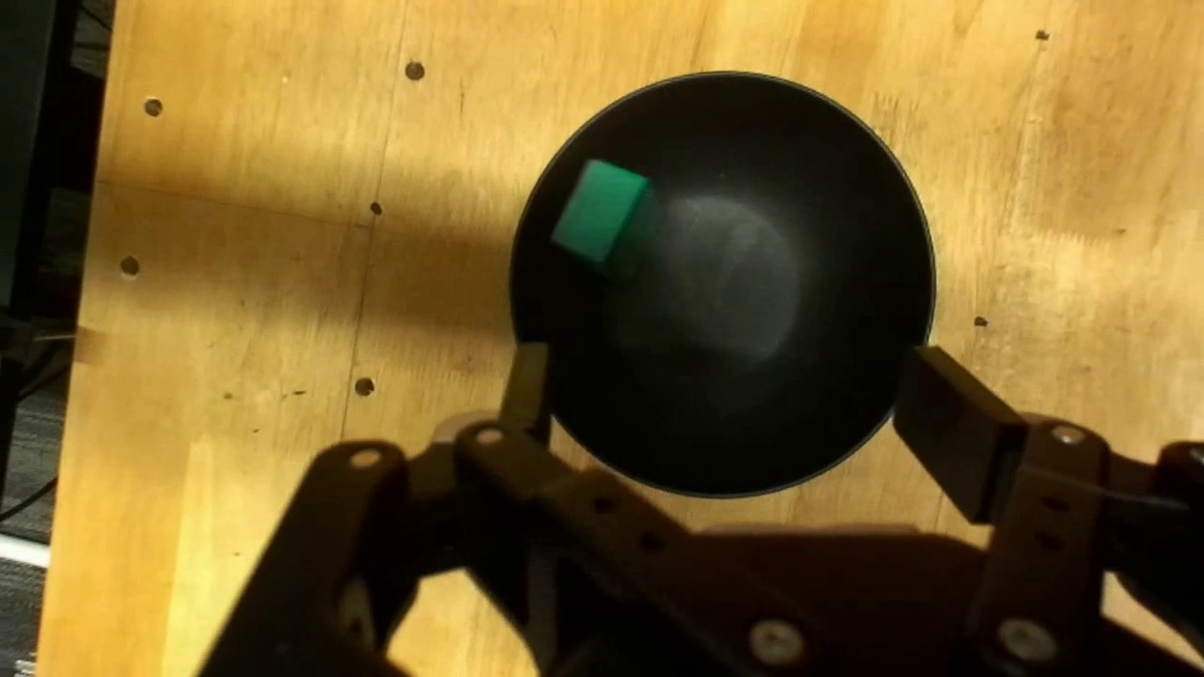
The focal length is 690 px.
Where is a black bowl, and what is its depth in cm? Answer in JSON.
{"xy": [729, 354], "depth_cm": 33.7}
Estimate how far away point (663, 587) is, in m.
0.07
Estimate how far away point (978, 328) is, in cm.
34.5
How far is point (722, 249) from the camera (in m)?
0.34
